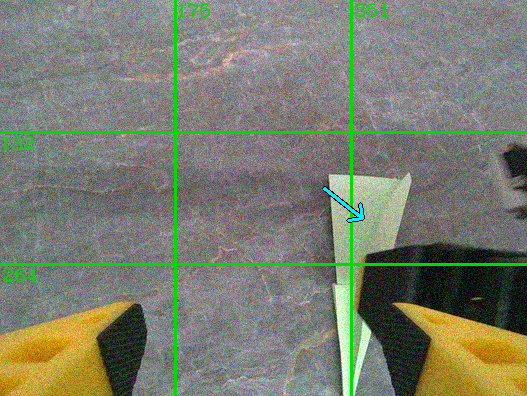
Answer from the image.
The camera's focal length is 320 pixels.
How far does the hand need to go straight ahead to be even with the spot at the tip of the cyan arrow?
Approx. 7.4in.
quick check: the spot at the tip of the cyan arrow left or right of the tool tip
Right.
